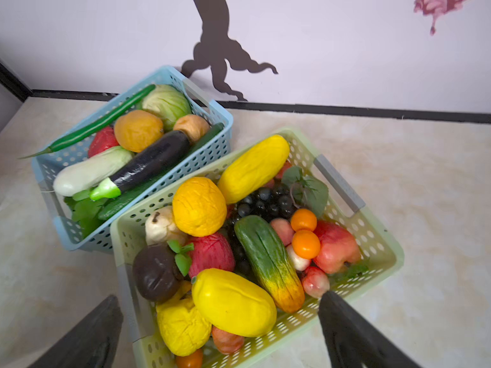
How far off is the food from whoever took this picture?
(1) 60 centimeters
(2) 39 centimeters
(3) 93 centimeters
(4) 25 centimeters
Answer: 4
Out of the smooth purple eggplant and the pale green basket, which one is the farther away?
(1) the pale green basket
(2) the smooth purple eggplant
Answer: 2
Tell me the distance between the camera and the long thin green pepper.
(1) 38 centimeters
(2) 80 centimeters
(3) 18 centimeters
(4) 8 centimeters
Answer: 1
For my lab report, what is the width of the food?
(1) 21 centimeters
(2) 7 centimeters
(3) 14 centimeters
(4) 10 centimeters
Answer: 2
